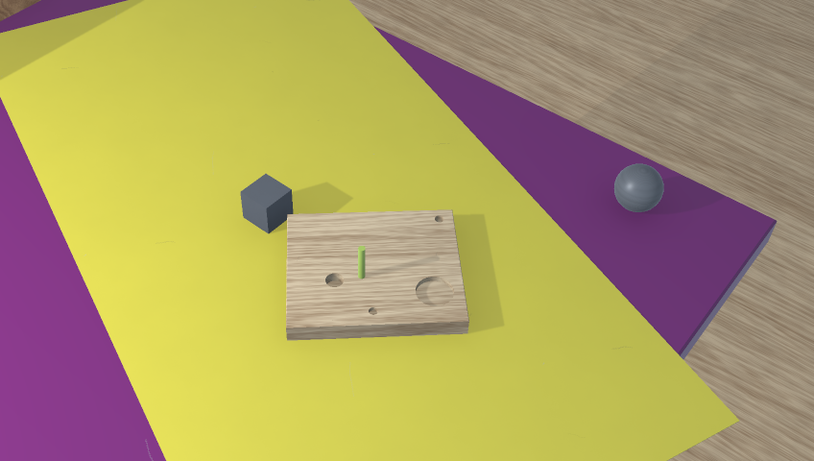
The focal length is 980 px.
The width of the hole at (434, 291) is 1 inch.
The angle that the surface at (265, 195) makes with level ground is 0°.
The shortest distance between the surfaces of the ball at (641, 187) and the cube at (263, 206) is 10 inches.
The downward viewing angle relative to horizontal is 46°.
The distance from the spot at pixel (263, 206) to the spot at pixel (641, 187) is 12 inches.
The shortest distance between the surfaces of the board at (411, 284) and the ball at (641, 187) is 5 inches.
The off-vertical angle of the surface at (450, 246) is 90°.
